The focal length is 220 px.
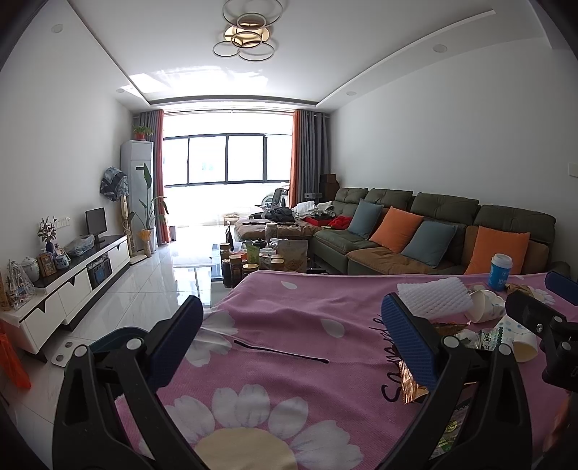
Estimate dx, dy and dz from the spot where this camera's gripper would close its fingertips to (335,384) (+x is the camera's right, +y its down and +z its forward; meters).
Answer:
(0.044, 0.119, 0.052)

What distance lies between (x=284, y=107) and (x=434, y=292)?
369.2 centimetres

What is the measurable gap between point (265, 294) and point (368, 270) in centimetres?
124.7

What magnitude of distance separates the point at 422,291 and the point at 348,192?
2.647 m

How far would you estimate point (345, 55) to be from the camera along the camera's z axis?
1745 millimetres

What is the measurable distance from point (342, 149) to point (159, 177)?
2.861 m

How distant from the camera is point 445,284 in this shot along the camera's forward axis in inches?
11.28

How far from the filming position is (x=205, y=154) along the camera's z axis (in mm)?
4275

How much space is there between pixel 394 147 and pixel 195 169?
3.853 metres

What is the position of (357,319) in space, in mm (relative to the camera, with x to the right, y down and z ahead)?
(94, 127, 298)

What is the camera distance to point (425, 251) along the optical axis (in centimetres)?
136.8

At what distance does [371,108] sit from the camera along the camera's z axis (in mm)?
2463

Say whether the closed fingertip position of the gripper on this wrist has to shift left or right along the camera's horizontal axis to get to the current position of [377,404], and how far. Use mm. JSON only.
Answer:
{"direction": "right", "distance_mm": 79}

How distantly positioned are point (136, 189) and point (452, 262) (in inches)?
140.17

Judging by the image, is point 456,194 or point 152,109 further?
point 152,109

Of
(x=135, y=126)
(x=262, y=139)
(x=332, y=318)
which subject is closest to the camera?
(x=332, y=318)

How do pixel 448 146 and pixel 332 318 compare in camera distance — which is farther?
pixel 448 146

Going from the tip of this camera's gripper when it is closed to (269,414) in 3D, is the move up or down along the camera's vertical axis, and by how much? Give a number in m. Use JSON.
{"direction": "down", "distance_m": 0.126}

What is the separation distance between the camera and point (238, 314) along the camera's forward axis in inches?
11.75

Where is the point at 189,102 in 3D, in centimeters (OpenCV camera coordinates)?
(-152.9, -192.9, 262.2)

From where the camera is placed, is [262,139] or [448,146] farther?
[262,139]

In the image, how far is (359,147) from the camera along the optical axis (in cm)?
281.4

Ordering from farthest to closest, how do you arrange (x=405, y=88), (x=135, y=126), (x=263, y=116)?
(x=263, y=116), (x=135, y=126), (x=405, y=88)

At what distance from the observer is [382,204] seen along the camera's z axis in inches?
79.73

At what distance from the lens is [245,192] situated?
4641 mm

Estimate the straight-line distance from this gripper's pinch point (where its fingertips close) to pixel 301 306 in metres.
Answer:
0.223

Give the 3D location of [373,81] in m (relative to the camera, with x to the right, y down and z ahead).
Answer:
(0.995, -1.862, 2.140)
